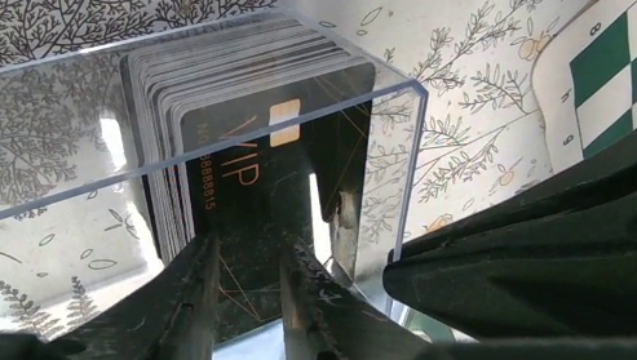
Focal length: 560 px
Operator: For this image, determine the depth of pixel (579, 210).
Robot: around 13.7 centimeters
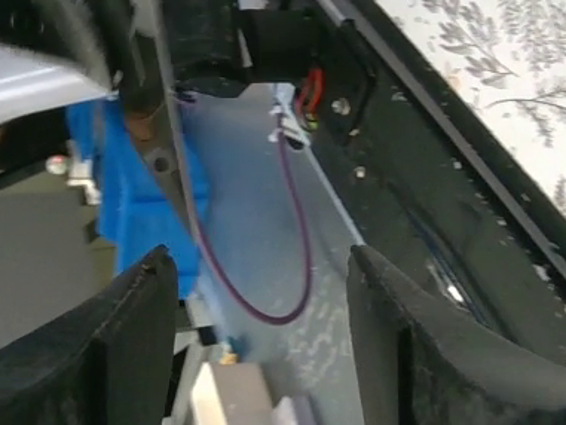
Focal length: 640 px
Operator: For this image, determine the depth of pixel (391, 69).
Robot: around 46.3 centimeters
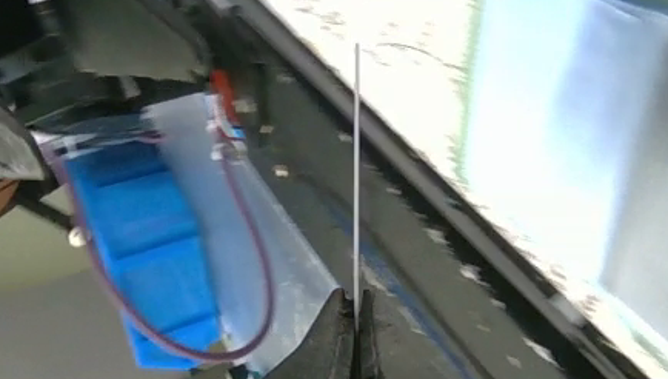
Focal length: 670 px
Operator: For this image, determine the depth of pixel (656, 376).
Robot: around 21.4 centimeters
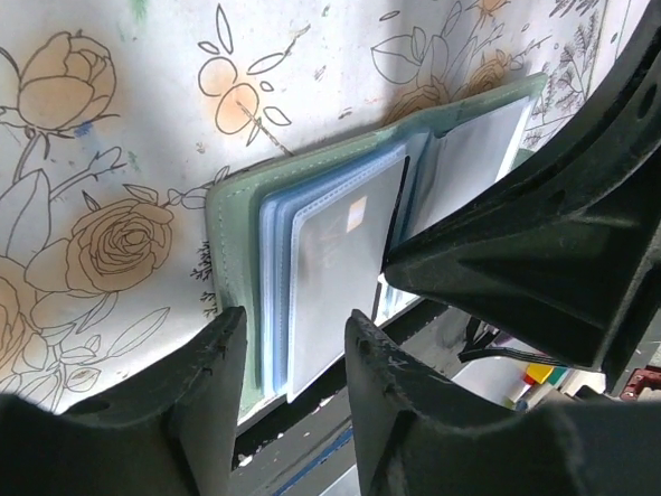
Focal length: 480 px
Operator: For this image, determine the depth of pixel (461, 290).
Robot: around 18.2 centimeters
